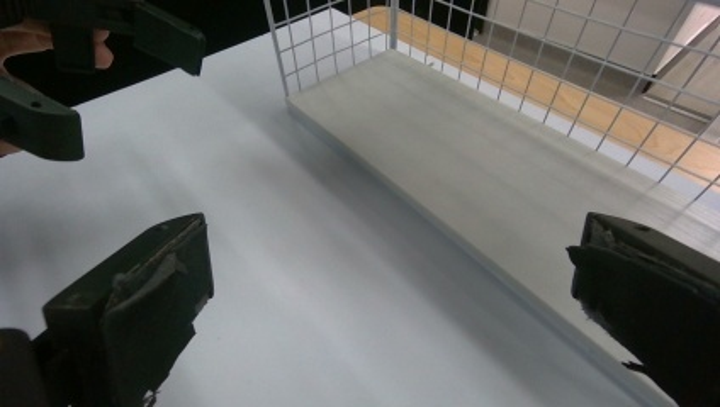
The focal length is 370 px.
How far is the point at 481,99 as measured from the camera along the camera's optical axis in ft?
1.211

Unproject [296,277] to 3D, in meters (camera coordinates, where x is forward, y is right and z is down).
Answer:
(0.267, -0.046, 0.054)

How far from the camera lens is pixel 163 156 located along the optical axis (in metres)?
0.356

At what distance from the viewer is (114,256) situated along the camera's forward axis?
67 mm

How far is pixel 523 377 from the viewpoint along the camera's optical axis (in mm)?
216

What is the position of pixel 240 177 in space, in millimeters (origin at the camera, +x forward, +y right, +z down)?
(335, -108, -24)

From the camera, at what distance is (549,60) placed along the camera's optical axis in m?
1.693

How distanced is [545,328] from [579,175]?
0.133 m

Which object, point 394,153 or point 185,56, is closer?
point 185,56

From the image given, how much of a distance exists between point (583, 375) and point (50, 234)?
0.402 m

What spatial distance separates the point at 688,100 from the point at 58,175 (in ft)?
6.247

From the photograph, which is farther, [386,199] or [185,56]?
[386,199]

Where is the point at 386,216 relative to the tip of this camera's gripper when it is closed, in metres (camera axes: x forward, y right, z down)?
(0.187, 0.013, 0.004)

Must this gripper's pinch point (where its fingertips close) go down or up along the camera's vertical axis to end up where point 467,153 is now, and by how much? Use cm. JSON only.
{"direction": "up", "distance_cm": 5.0}

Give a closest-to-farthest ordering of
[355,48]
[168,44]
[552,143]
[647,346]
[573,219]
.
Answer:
[647,346]
[168,44]
[573,219]
[552,143]
[355,48]

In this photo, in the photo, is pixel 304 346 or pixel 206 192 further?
pixel 206 192

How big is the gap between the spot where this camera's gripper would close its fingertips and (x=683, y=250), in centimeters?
6.8

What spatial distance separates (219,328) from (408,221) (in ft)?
0.514

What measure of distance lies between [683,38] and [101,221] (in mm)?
1914

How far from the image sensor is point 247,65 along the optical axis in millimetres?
462

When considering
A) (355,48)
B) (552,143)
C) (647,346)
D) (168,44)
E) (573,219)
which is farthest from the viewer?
(355,48)

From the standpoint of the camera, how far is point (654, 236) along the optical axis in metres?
0.075

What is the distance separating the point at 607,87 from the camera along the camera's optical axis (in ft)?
4.973

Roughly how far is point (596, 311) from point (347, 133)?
288 millimetres

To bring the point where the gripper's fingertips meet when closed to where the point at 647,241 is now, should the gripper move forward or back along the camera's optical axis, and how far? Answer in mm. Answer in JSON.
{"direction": "back", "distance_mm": 40}

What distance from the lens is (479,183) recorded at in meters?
0.296

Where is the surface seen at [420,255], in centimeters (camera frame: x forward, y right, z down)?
(27.4, 4.5, 3.9)
